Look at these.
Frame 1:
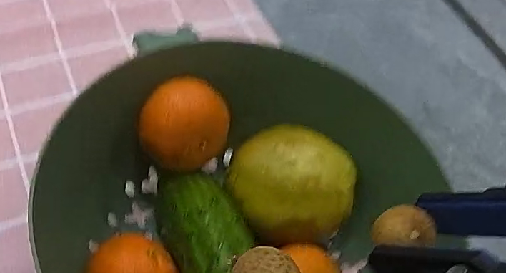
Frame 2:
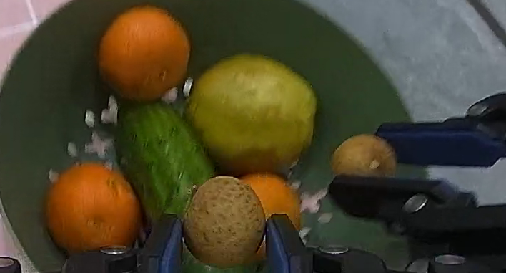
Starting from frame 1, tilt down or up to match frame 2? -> down
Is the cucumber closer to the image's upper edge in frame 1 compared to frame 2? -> no
